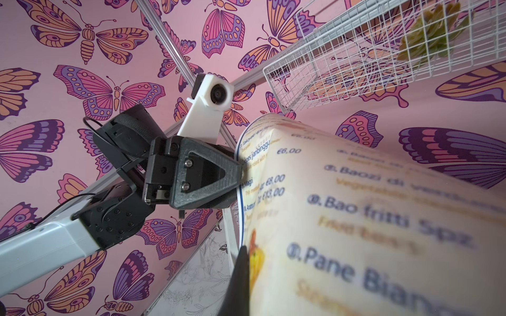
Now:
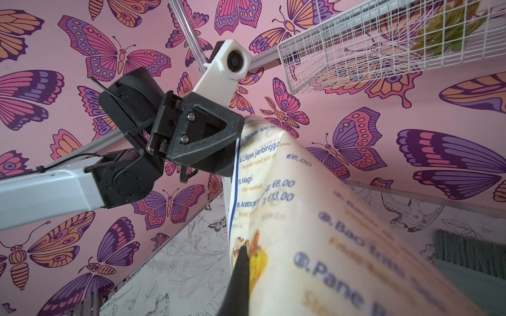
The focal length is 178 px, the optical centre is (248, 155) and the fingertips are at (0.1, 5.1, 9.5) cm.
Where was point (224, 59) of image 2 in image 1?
[207, 94]
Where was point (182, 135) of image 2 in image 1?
[182, 183]
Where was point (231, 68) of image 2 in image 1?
[215, 101]
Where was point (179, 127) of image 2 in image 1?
[177, 174]
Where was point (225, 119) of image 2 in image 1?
[224, 167]
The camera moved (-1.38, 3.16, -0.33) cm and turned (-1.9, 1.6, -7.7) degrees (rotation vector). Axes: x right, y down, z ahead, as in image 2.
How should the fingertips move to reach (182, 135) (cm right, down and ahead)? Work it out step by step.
Match in image 1: (182, 183)
Lens distortion: small, but non-square pixels can throw off triangulation
Estimated depth ≈ 16.9 cm
Right of the camera = (x - centre x) × depth / focal length = (182 - 248) × 16.9 / 178 = -6.3 cm
Down from the camera = (y - centre y) × depth / focal length = (135 - 155) × 16.9 / 178 = -1.9 cm
Offset = (right, down, depth) - fingertips = (-6.3, -1.9, 16.9) - (0.1, 5.1, 9.5) = (-6.4, -7.0, 7.4) cm
Would the fingertips close on that exact spot? no
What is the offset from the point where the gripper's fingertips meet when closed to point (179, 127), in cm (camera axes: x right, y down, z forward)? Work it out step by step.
Match in image 1: (177, 174)
Lens distortion: small, but non-square pixels can throw off triangulation
Estimated depth ≈ 17.3 cm
Right of the camera ≈ -6.8 cm
Down from the camera ≈ -2.5 cm
Offset = (right, down, depth) - fingertips = (-6.8, -2.5, 17.3) - (0.1, 5.1, 9.5) = (-6.9, -7.6, 7.8) cm
Would the fingertips close on that exact spot? no
